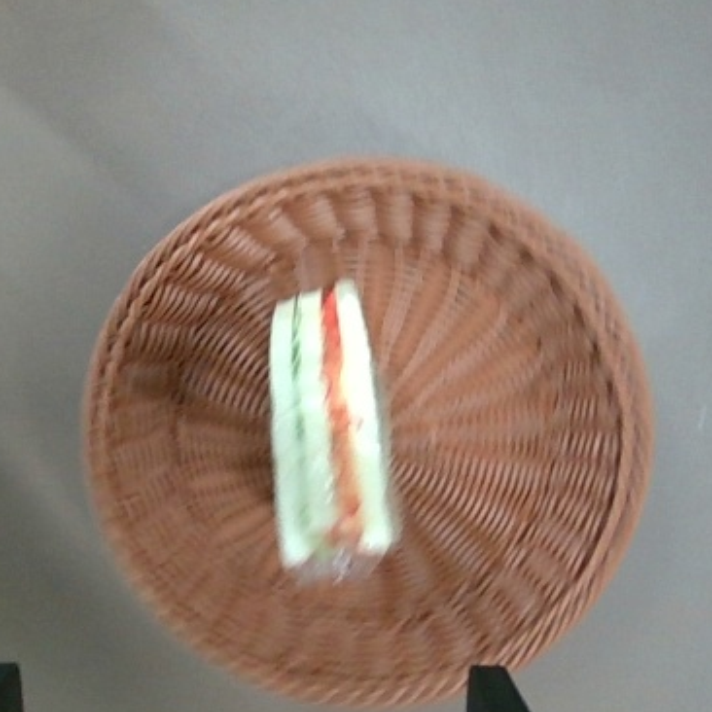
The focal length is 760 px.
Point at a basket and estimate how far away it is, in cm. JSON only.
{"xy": [526, 405], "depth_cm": 41.6}
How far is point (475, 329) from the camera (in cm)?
40.9
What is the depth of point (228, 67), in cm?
40.4
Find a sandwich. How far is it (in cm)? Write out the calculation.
Pixel: (329, 434)
Edges: (270, 434), (386, 424)
Size in pixels = sqrt((386 - 270)^2 + (434 - 424)^2) = 116 px
Physical size: about 5.5 cm
Depth = focal length * physical size / size in pixels = 760 * 5.5 / 116 = 36.0 cm
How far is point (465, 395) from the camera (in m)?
0.417
